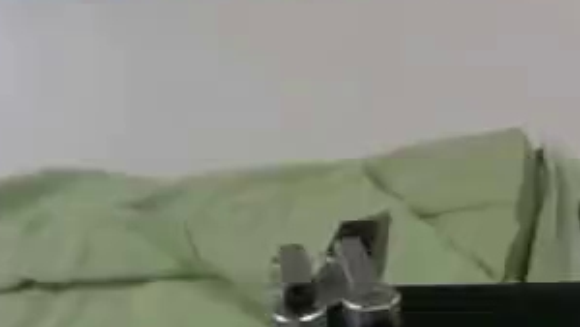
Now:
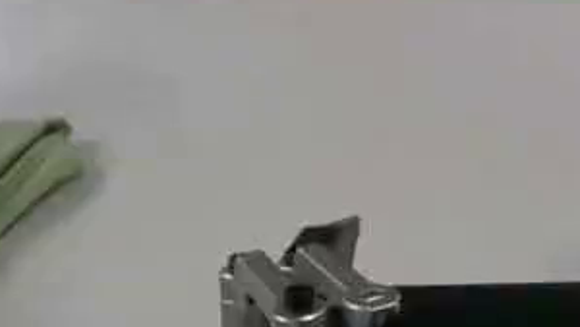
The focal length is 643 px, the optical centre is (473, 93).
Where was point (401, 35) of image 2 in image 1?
[407, 24]
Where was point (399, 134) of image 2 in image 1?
[410, 117]
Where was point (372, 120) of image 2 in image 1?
[383, 106]
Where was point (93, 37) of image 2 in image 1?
[107, 41]
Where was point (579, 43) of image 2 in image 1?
out of view
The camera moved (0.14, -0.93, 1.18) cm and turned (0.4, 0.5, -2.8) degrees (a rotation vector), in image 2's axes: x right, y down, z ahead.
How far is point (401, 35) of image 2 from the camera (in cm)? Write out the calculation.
Match in image 1: (407, 24)
Lens distortion: small
With the camera's turn undone = (407, 24) rotated by (-0.4, -0.5, 2.8) degrees = (405, 25)
Disparity in y = 25 - 35 = -10 px
Pixels from centre = 25 - 93 = -68 px
Depth = (focal length · move down - pixels from centre · move ahead) / disparity = (643 · (-0.93) - (-68) · 1.18) / (-10) = (-597.99 - (-80.24)) / (-10) = -517.75 / (-10) = 51.8 cm
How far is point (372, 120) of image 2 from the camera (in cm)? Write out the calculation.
Match in image 1: (383, 106)
Lens distortion: small
With the camera's turn undone = (383, 106) rotated by (-0.4, -0.5, 2.8) degrees = (377, 106)
Disparity in y = 106 - 120 = -14 px
Pixels from centre = 106 - 93 = 13 px
Depth = (focal length · move down - pixels from centre · move ahead) / disparity = (643 · (-0.93) - 13 · 1.18) / (-14) = (-597.99 - 15.34) / (-14) = -613.33 / (-14) = 43.8 cm
